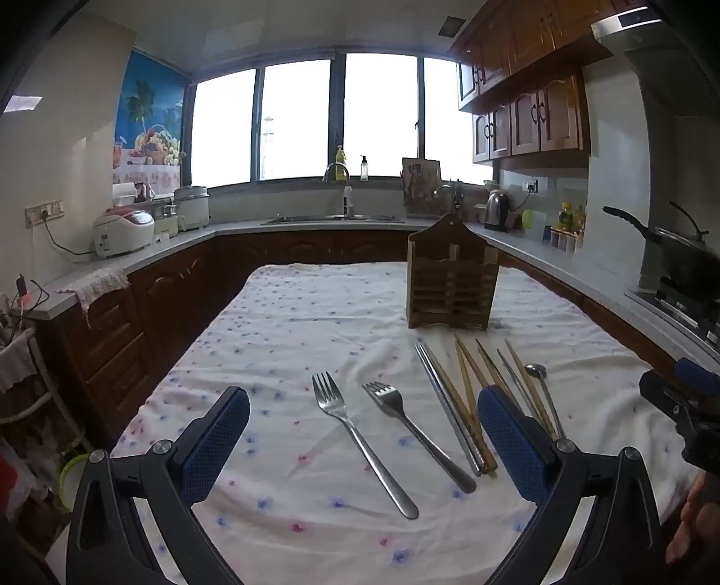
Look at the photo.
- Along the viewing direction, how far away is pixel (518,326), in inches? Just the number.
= 17.1
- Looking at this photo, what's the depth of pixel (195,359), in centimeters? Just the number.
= 36.0
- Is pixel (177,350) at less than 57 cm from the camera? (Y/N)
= N.
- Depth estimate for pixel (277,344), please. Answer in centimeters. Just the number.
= 40.6
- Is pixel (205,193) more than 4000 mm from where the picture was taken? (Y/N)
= N.
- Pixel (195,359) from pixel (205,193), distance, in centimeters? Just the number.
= 193.0
